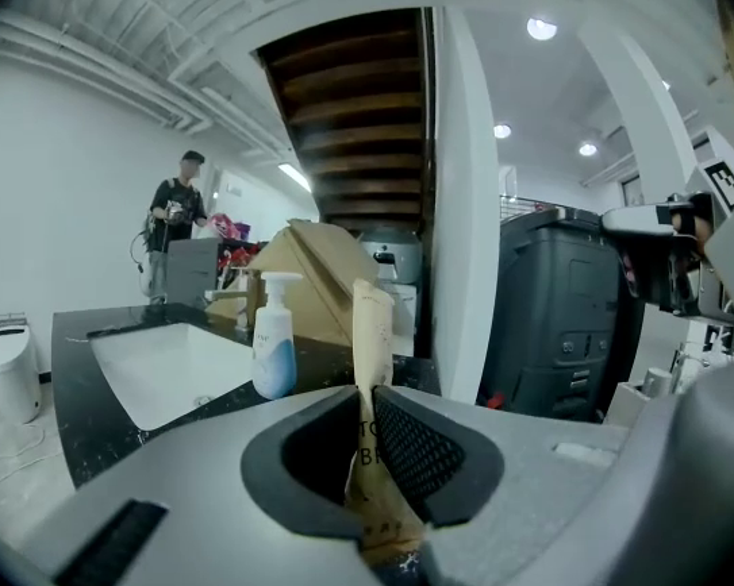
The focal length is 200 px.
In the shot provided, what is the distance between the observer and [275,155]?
97.52 inches

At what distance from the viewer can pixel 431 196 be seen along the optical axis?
2.292 m

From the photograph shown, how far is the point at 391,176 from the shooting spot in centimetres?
198.4

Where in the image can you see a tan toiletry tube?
(372, 382)

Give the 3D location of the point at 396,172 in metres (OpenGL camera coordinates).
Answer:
(0.309, 1.261, -1.908)

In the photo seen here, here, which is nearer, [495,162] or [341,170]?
[495,162]

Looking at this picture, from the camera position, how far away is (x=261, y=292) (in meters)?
0.552

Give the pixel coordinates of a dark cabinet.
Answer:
[572,315]

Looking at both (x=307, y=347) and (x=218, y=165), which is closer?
(x=307, y=347)

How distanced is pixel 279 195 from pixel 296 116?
222.2 cm

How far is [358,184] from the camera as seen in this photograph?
2097 mm

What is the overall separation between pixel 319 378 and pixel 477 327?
1.737 ft

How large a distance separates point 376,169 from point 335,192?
0.565 m

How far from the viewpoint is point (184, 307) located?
66.2cm

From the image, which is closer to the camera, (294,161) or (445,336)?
(445,336)

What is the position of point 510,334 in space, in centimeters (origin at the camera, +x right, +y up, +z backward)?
(56.5, -16.9, -70.4)

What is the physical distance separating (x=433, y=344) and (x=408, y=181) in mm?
1653

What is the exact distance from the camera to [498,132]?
421.5 centimetres

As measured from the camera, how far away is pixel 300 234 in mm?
445
